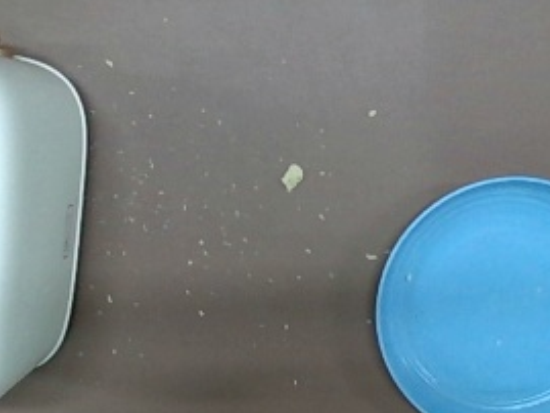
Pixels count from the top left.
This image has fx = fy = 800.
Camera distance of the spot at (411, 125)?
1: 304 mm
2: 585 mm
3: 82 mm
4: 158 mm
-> 2
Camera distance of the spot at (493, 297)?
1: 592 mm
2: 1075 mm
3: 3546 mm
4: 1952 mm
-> 1
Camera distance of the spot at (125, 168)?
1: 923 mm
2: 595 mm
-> 2
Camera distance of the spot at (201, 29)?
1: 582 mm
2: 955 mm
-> 1
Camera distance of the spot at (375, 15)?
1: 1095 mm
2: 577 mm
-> 2
